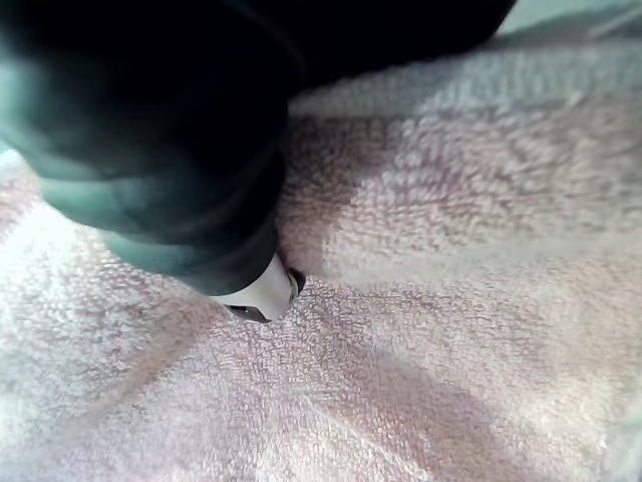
### Relative to the camera, is the spot at pixel x=309, y=358 nearer than the spot at pixel x=191, y=200? True or false?
False

### I'm trying to figure out if the spot at pixel x=429, y=86 or the spot at pixel x=492, y=355 is closer to the camera. Which?
The spot at pixel x=429, y=86

### What's the camera depth reading for the spot at pixel x=459, y=222?
9.8 cm

### What's the depth of the spot at pixel x=623, y=201 in this frame?
8.5 cm

### Estimate the camera's range to the spot at pixel x=567, y=261.
11.2 cm

